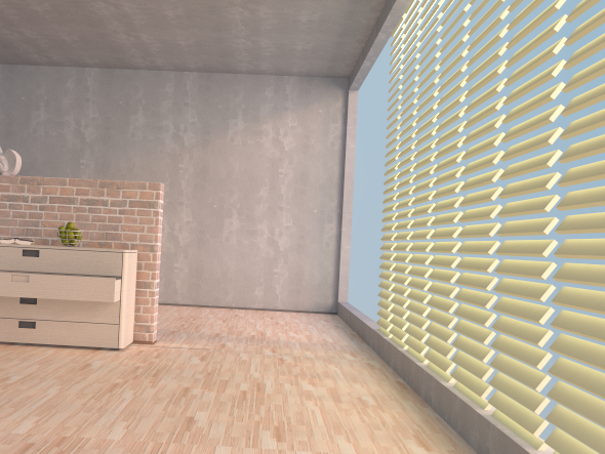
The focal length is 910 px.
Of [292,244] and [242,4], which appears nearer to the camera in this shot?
[242,4]

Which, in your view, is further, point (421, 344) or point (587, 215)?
point (421, 344)

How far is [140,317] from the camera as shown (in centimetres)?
584

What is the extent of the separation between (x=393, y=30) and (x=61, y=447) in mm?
4794

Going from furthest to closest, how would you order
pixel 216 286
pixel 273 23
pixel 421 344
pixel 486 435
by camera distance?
pixel 216 286 → pixel 273 23 → pixel 421 344 → pixel 486 435

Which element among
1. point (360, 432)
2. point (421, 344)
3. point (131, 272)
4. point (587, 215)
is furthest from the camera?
point (131, 272)

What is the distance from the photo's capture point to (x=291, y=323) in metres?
8.13

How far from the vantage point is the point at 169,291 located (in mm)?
9483

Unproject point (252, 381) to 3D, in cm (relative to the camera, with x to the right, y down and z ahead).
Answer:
(-25, 77, 452)

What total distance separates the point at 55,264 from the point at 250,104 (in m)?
4.54

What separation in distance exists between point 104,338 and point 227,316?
317 centimetres

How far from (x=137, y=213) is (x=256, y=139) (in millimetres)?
3835

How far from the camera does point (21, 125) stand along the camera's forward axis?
946cm

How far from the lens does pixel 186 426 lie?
3314mm

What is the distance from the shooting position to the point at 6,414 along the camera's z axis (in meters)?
3.31

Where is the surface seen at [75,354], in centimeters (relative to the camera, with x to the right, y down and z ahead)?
(-131, 73, 514)

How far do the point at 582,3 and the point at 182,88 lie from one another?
7377mm

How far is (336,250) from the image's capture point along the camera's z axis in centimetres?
956

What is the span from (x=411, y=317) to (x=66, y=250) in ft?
6.81

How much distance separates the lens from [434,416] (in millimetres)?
3875

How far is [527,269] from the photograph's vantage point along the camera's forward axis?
2.85 m

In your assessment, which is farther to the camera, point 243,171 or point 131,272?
point 243,171

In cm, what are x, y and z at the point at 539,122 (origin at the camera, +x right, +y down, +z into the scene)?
(70, -31, 277)
